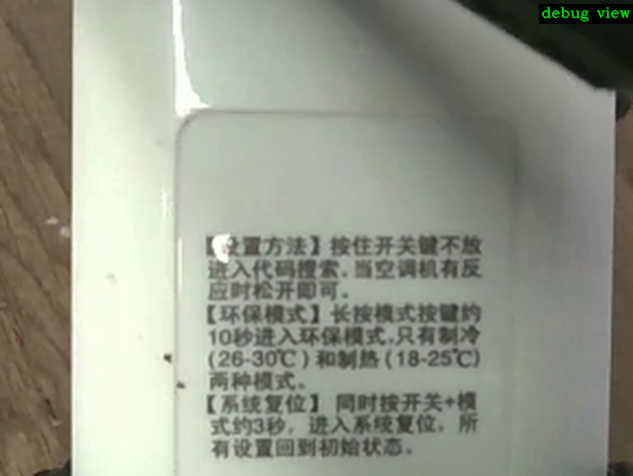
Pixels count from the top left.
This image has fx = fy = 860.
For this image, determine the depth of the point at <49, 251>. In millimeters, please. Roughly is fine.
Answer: 308
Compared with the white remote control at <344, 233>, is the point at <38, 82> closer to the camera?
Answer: nope
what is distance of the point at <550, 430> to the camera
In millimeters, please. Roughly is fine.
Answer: 84
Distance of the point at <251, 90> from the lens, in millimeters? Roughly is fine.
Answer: 82
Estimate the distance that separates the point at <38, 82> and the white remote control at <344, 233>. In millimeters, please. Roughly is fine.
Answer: 293
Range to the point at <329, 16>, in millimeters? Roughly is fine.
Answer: 82
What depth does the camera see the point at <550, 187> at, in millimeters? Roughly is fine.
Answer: 83
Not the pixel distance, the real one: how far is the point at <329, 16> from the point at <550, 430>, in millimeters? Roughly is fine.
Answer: 46
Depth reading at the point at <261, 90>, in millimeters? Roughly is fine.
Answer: 82
